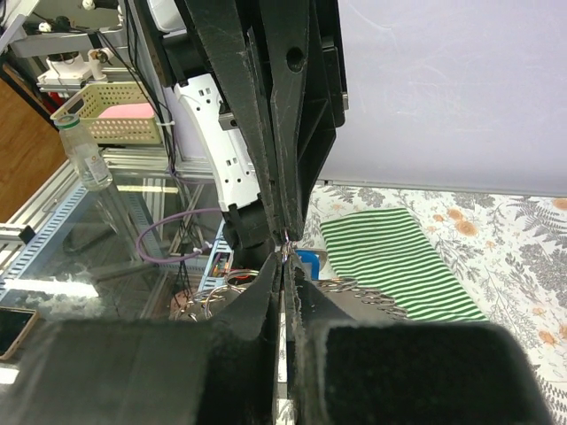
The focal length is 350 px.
**Question:** Find the distance between point (277, 191) and point (350, 42).
A) 99.1 in B) 11.3 in C) 48.0 in D) 23.3 in
**Answer:** D

**Question:** From this vantage point, how far off is point (171, 196)?
A) 30.7 in B) 60.0 in C) 15.7 in D) 8.0 in
**Answer:** A

**Question:** For this image, determine the depth of point (80, 204).
A) 49.5 in B) 133.3 in C) 81.2 in D) 30.1 in
**Answer:** D

**Question:** Which of point (122, 190) and point (55, 50) is at the front, depth-wise?
A) point (55, 50) B) point (122, 190)
**Answer:** A

**Question:** Please estimate how far point (55, 50) lies from point (80, 204).
A) 7.5 in B) 32.1 in C) 19.8 in D) 12.2 in
**Answer:** D

**Question:** I'm wondering how far point (122, 190) is from point (171, 196).
A) 2.4 in B) 4.8 in C) 0.6 in D) 1.2 in
**Answer:** B

**Question:** which is nearer, point (499, 126) or point (277, 191)
A) point (499, 126) B) point (277, 191)
**Answer:** B

